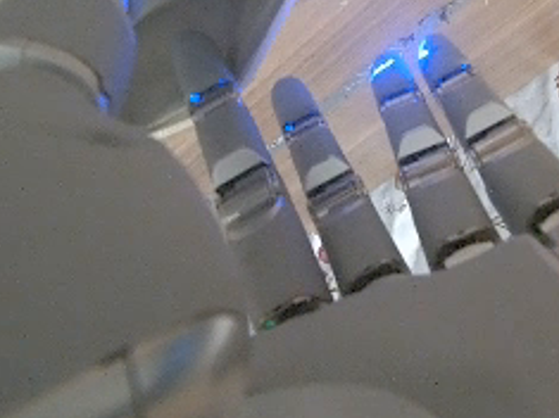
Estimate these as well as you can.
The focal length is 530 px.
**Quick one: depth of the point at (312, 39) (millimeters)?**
260

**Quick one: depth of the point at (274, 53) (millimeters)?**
257

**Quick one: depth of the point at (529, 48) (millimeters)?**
406

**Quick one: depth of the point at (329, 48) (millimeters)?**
273

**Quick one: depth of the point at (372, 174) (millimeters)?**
534

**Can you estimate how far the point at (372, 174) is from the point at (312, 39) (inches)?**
11.4

